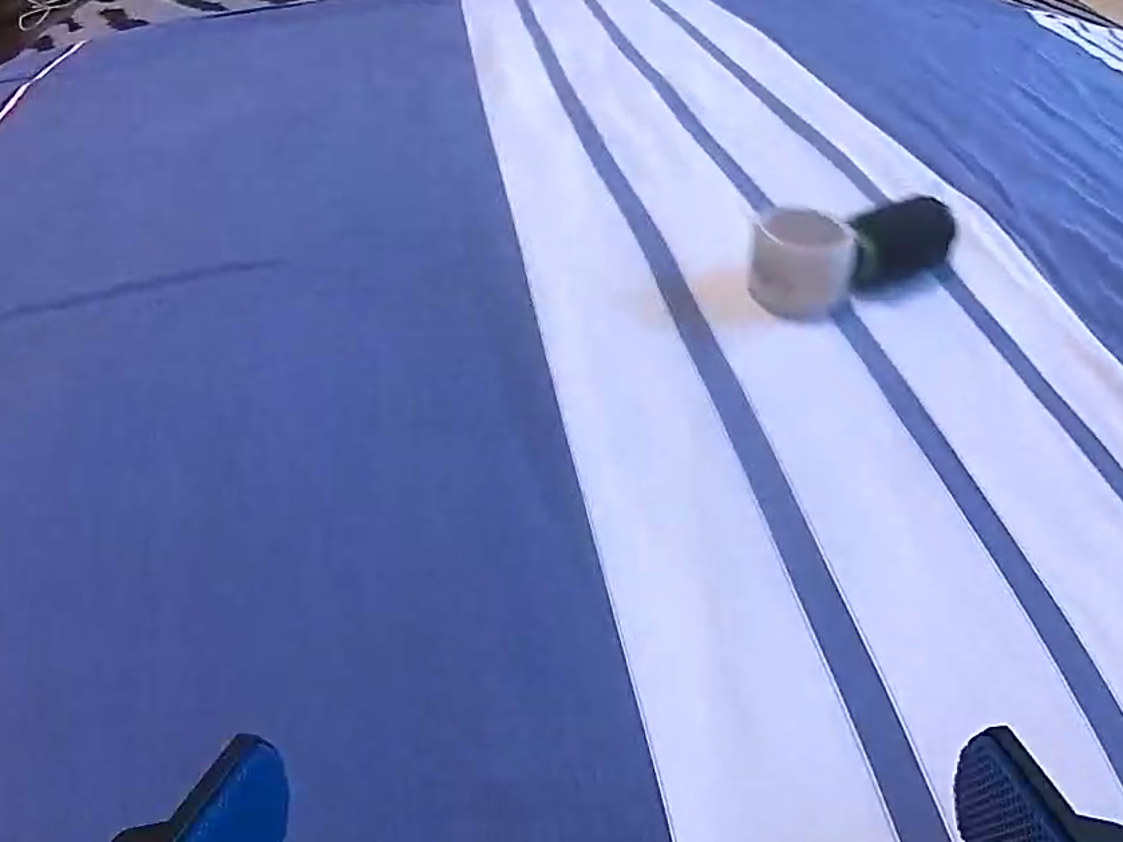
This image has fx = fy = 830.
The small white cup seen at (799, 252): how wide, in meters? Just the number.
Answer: 0.034
